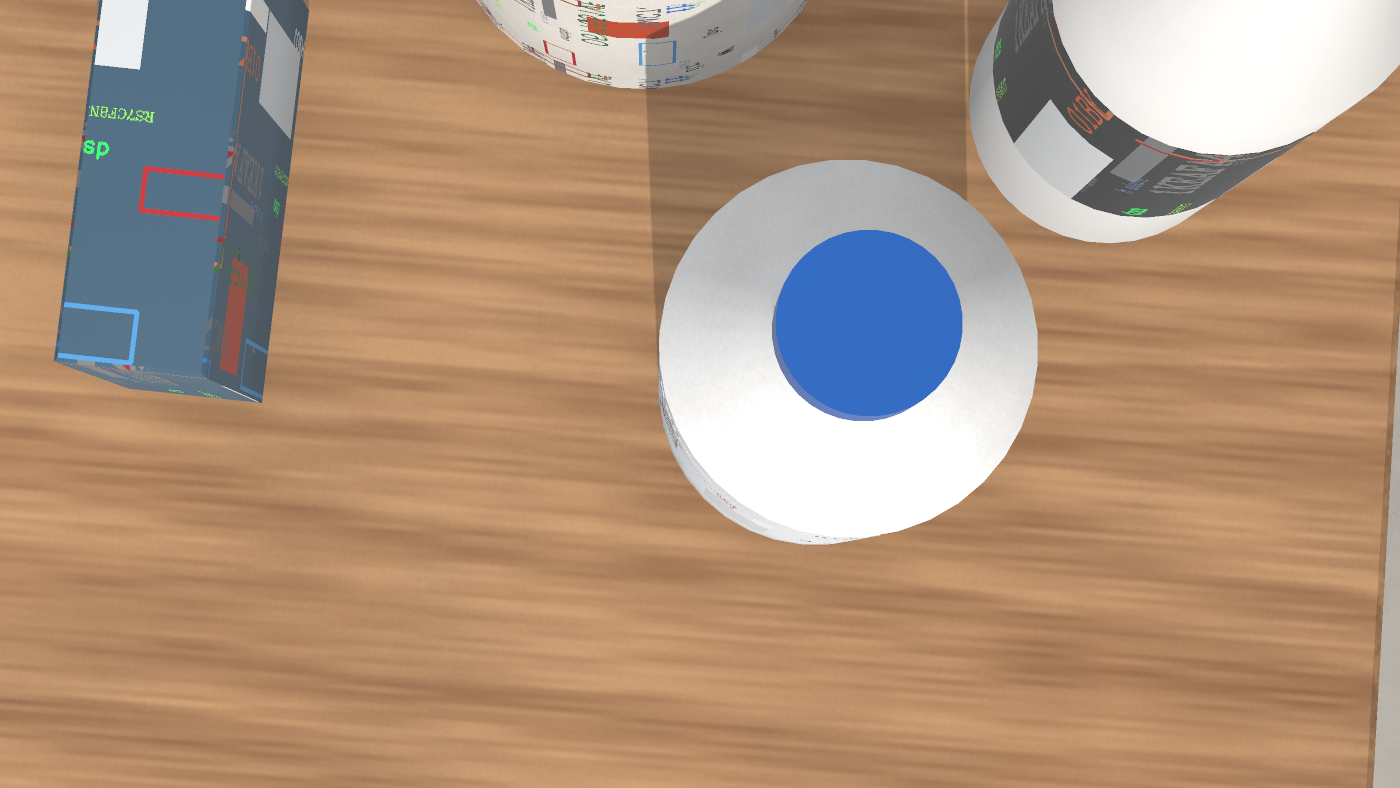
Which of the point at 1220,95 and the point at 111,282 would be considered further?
the point at 111,282

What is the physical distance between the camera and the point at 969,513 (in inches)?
21.54

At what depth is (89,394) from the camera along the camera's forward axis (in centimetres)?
54.6

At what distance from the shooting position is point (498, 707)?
21.35 inches

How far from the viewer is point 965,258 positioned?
1.437 feet

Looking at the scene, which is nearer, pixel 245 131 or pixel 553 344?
pixel 245 131

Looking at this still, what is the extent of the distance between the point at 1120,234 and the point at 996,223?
0.028 m

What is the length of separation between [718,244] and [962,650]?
0.139 metres

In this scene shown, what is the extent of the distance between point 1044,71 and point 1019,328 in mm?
49

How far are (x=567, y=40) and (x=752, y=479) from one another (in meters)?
0.115

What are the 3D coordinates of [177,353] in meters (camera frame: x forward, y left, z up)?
(0.477, 0.098, 0.008)

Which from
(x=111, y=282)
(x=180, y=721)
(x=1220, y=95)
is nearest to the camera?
(x=1220, y=95)

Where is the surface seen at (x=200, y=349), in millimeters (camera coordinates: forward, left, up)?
(477, 93, 8)

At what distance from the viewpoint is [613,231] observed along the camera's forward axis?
1.805 feet

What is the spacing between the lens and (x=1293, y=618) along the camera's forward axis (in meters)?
0.547

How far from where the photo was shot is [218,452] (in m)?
0.545

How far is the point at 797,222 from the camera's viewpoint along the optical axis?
436 millimetres
